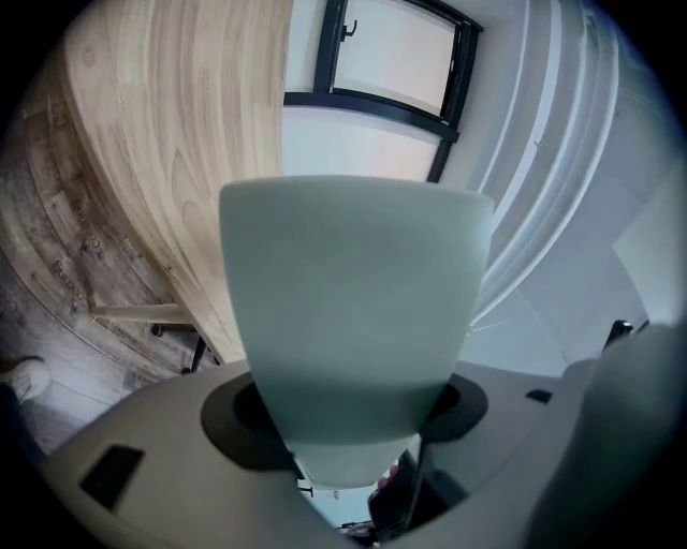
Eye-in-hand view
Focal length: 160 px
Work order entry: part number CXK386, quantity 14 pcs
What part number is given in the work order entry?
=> CXK386
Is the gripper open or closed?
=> Partly open, around a pale object
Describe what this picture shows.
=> A fisheye view from a gripper shows a pale grey-green, cup-like object in front of the camera, with a light wooden surface, a dark-framed window and white walls in a room.
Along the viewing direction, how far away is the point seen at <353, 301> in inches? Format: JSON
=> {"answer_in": 1.8}
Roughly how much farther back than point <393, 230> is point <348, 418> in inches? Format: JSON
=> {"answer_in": 0.8}
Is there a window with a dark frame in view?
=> Yes, a dark-framed window is in view.
